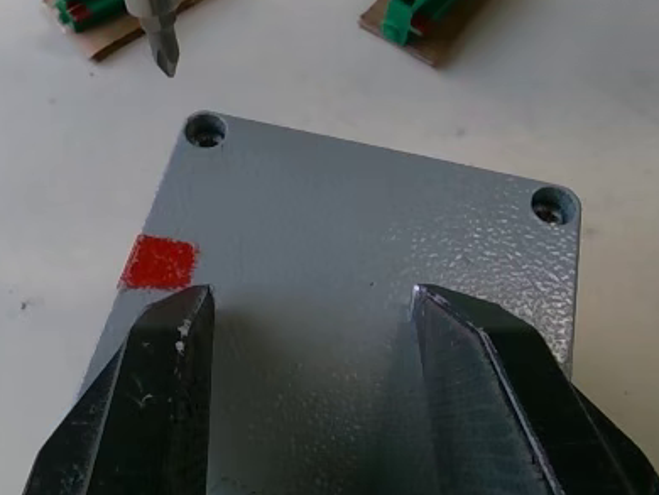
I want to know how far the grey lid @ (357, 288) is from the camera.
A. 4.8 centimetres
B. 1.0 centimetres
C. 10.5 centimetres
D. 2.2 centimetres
C
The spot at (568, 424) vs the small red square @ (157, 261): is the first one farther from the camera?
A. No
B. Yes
A
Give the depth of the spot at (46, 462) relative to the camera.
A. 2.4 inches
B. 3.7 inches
A
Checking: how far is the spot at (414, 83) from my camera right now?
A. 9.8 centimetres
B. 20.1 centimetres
B
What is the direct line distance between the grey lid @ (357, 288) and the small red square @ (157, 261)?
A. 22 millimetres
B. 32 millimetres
B
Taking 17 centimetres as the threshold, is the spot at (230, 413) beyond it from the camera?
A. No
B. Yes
A
